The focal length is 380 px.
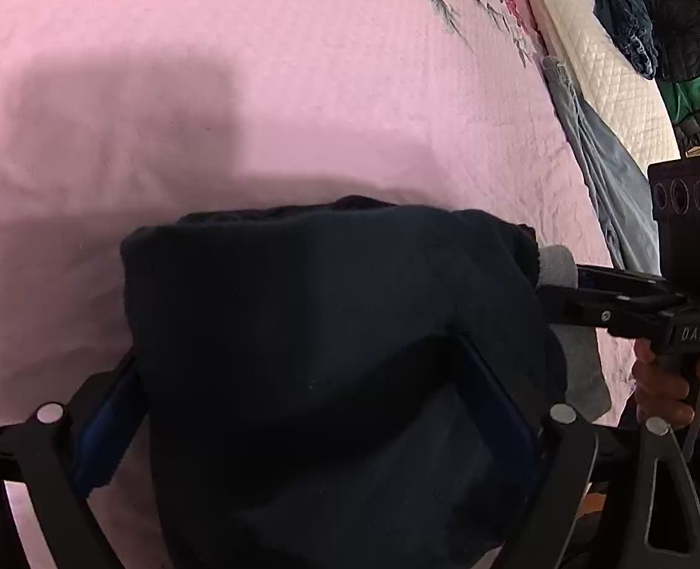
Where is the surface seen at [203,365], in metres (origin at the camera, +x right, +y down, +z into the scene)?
(-0.037, 0.022, 0.091)

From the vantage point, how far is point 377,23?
190 millimetres

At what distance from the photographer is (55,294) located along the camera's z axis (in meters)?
0.09

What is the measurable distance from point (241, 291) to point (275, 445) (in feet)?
0.15

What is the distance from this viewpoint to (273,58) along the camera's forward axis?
0.477 ft

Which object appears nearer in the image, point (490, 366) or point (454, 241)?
point (490, 366)

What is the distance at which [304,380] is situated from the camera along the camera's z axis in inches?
3.89

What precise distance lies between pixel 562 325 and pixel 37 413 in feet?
0.69

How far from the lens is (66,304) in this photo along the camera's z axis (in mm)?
94

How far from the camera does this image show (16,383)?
0.265 ft

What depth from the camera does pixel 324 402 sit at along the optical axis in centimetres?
10.2

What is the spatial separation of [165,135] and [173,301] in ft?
0.22

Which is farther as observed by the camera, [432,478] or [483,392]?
[432,478]

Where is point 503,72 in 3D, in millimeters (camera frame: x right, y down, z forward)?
(150, -190, 292)

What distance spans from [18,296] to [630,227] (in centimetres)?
63.6

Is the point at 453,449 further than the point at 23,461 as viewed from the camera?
Yes

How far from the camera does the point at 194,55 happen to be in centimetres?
12.3

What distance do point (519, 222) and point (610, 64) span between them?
1.552ft

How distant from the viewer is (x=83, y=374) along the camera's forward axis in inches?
3.77

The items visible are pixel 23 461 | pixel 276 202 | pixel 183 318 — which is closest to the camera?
pixel 23 461

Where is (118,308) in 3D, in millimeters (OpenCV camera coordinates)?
(-73, 10, 105)

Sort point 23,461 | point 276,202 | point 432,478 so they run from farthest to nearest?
point 276,202, point 432,478, point 23,461

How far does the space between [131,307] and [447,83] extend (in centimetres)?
23.6
